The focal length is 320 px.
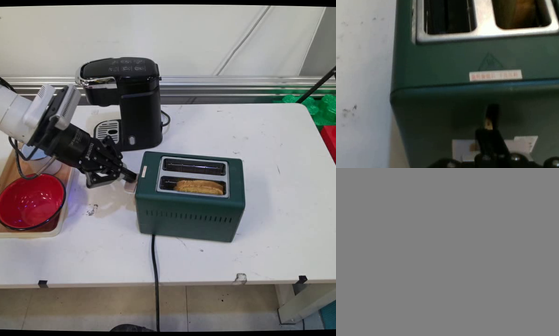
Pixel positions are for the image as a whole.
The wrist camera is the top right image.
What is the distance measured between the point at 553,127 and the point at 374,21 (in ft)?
1.076

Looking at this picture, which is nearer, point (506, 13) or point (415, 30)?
point (415, 30)

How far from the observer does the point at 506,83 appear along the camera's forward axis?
0.635 feet

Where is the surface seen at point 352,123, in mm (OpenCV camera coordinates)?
(-112, 46, 376)

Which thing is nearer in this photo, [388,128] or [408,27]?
[408,27]

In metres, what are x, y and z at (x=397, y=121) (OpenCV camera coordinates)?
(-0.034, 0.025, 0.214)

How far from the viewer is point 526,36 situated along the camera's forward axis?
213 mm

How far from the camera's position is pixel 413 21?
22.5cm

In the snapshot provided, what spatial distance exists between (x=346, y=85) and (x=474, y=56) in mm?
251

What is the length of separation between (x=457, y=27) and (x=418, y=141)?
13.4 cm

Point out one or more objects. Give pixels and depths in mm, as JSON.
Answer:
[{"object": "pale lever", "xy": [489, 123], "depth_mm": 216}]

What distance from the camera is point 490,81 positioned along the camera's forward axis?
0.637 ft

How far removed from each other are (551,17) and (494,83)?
6.6cm

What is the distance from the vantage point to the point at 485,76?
0.196 m

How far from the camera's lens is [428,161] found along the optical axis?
0.260 meters

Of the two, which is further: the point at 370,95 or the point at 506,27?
the point at 370,95

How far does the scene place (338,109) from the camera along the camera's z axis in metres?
0.388

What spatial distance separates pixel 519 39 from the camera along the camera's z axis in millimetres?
212
